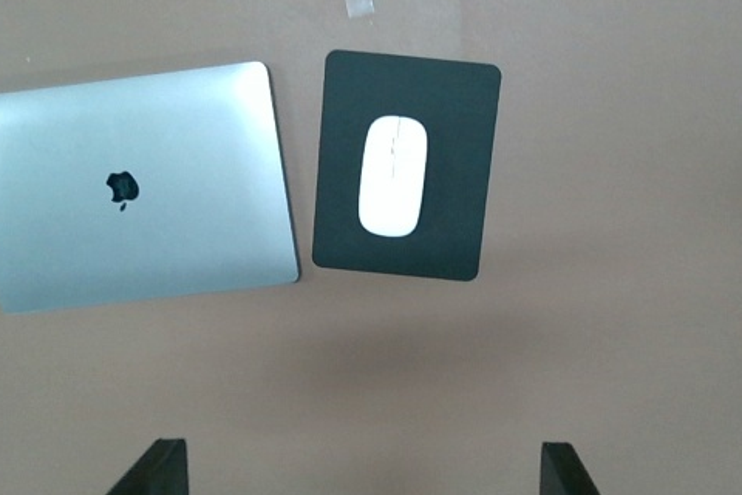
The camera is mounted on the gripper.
Operator: Estimate the straight-line distance from the gripper tips to the mouse. Use a full sentence.
Robot: The mouse sits 410mm from the gripper's fingertips.
